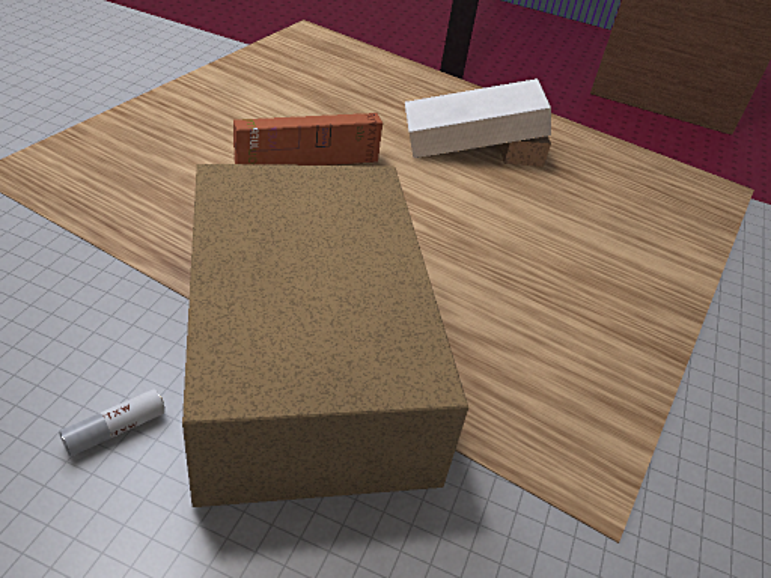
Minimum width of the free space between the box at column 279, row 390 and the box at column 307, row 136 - 0.093 m
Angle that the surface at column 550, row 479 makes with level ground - 0°
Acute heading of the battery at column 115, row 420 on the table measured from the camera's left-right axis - 38°
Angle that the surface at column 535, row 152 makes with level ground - 90°
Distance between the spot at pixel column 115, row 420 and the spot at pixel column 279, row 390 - 0.103 m
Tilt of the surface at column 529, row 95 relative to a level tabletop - 16°
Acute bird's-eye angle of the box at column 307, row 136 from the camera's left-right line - 18°
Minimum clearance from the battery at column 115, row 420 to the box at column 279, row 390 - 0.015 m
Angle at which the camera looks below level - 42°
